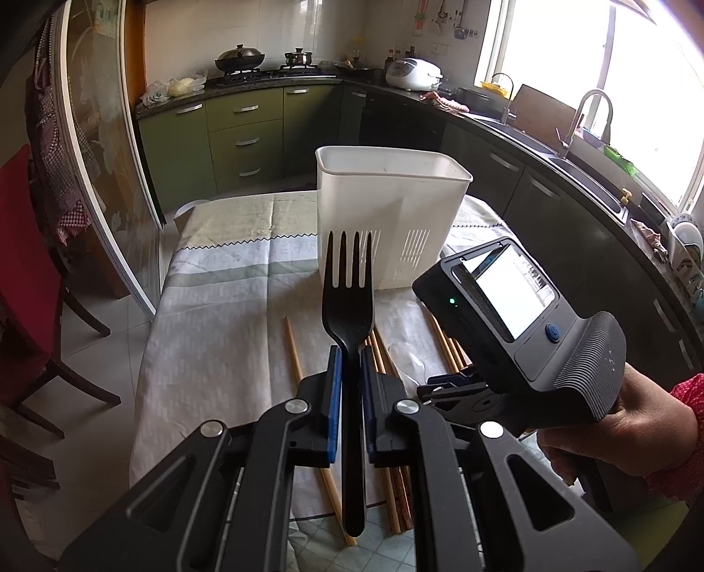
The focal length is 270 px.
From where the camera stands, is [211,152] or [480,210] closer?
[480,210]

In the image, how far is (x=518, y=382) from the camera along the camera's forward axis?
0.326 feet

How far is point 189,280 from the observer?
12.35 inches

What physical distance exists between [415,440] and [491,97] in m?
1.741

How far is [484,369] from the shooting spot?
119 millimetres

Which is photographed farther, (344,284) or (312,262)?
(312,262)

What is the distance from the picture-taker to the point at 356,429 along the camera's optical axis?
3.55 inches

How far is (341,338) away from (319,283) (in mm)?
211

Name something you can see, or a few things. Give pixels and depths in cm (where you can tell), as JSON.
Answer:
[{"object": "white slotted utensil holder", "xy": [387, 211], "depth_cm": 23.7}, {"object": "sink", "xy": [588, 180]}, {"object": "red chair", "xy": [27, 282]}, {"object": "black plastic fork", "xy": [348, 304], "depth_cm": 13.2}]

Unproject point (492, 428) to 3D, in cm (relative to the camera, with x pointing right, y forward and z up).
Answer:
(4.2, 6.4, -4.1)

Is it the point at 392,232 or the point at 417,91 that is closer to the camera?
the point at 392,232

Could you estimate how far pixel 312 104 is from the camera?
141.5cm

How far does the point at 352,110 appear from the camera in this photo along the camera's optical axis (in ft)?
4.644

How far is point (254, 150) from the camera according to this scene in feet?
4.837

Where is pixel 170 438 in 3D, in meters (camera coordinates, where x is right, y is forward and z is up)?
(-0.172, 0.187, -0.143)

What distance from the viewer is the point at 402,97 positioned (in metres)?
1.052

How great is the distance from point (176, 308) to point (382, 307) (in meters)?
0.252

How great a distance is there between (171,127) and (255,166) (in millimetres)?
641
